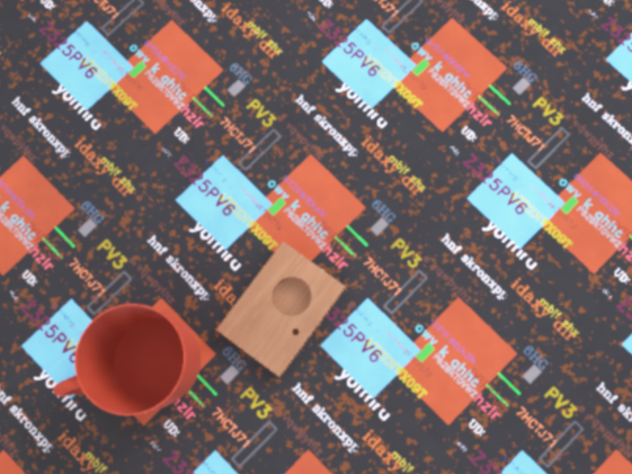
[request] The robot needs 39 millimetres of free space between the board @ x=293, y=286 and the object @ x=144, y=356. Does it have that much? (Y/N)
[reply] N
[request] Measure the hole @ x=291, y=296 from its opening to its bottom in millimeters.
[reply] 9
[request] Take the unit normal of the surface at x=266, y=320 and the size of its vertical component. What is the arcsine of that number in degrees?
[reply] 90
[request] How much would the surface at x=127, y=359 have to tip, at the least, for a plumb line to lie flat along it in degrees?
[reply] 90
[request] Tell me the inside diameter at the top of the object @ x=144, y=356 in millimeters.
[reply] 82
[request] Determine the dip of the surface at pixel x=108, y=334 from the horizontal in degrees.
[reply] 85
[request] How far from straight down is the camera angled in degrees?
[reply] 12
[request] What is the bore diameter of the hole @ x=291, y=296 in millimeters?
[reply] 34
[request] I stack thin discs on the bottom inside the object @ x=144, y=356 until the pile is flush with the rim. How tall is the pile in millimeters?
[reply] 68
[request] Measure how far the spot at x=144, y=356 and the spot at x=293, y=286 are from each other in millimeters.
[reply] 141
